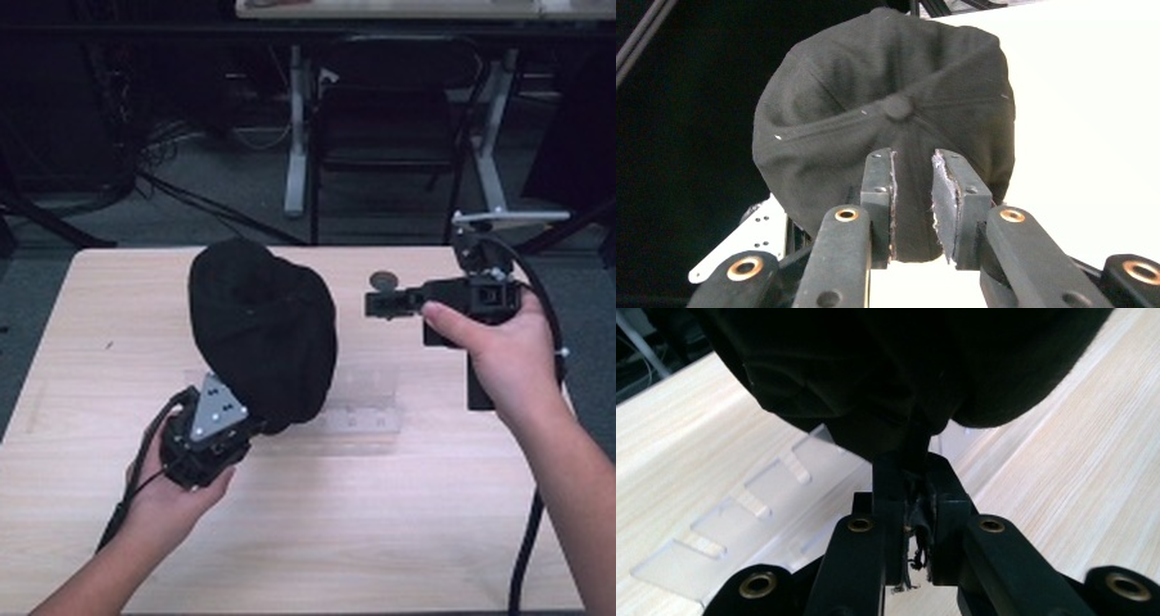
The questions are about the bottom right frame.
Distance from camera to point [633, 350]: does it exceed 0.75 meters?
Yes

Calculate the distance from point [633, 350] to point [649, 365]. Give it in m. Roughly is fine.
About 0.11 meters.

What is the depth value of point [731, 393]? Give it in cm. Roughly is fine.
Approximately 37 centimeters.

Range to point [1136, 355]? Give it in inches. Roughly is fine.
Maybe 13 inches.

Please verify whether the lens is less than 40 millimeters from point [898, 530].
No

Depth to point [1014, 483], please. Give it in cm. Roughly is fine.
Estimated at 25 centimeters.

